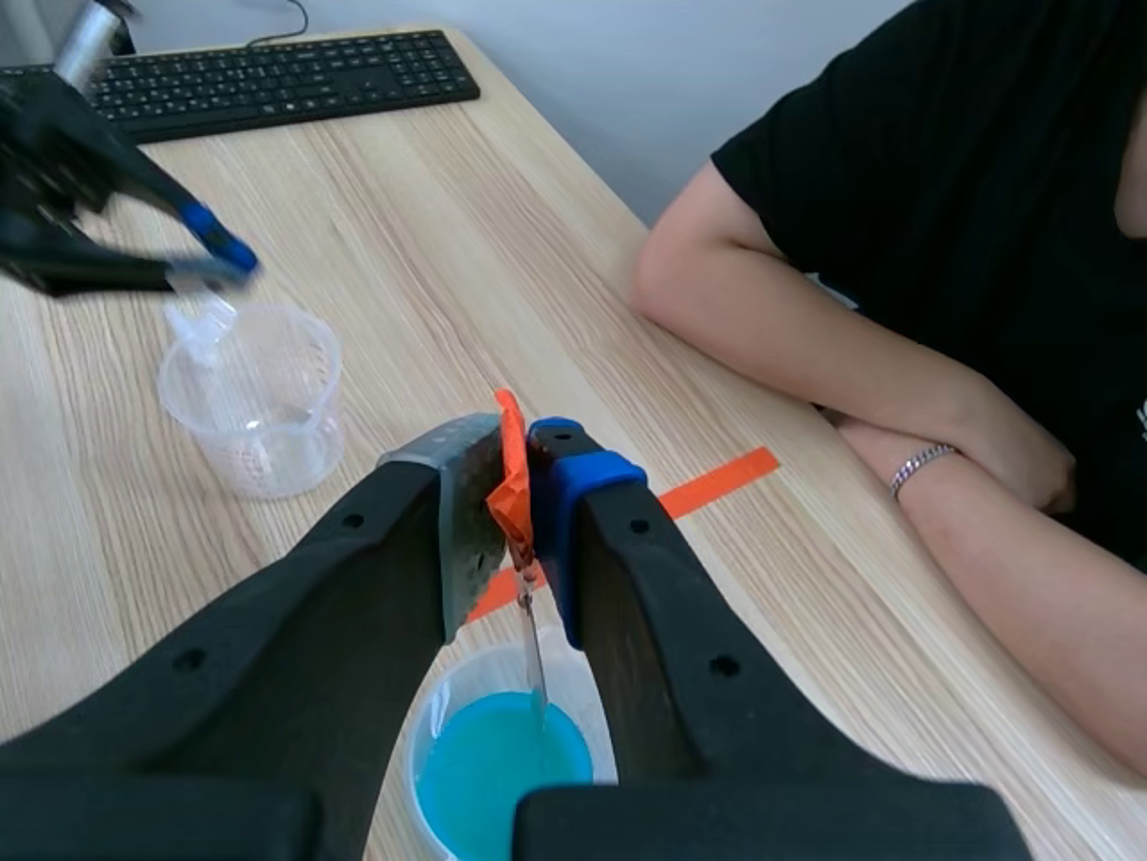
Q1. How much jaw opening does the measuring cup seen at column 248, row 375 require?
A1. 9.0 centimetres.

